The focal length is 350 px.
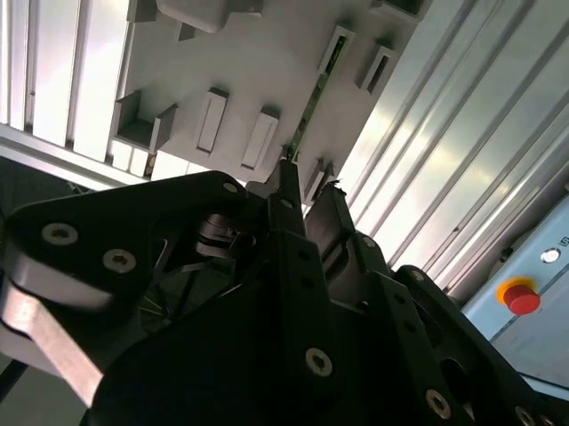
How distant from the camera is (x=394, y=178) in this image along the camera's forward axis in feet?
1.13

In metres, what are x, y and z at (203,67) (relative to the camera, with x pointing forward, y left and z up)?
(0.293, 0.067, 0.120)

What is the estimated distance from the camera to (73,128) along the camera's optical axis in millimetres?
336

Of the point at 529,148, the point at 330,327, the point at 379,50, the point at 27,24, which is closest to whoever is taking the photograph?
the point at 330,327

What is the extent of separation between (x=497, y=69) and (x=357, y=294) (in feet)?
0.92

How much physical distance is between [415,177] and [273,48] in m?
0.18

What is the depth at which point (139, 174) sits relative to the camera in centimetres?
37.0

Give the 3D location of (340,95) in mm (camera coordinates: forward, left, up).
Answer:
(298, -48, 98)

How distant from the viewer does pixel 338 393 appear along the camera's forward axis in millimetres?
60

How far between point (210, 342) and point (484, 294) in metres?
0.37

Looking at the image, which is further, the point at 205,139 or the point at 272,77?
the point at 205,139

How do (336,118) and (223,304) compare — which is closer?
(223,304)

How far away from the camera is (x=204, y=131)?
312 millimetres

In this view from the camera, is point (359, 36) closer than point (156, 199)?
No

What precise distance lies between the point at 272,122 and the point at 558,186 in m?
0.28

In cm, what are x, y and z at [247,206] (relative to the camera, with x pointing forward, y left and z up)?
(11.5, 1.2, 0.2)

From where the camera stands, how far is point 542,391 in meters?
0.44

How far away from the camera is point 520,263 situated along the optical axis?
0.34m

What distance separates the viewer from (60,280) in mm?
63

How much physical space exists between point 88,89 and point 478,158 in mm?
364

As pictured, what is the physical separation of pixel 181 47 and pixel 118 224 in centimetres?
25.4

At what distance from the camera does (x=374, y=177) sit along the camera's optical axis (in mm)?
344

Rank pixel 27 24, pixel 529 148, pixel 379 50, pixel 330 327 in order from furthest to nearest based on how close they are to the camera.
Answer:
pixel 529 148, pixel 27 24, pixel 379 50, pixel 330 327
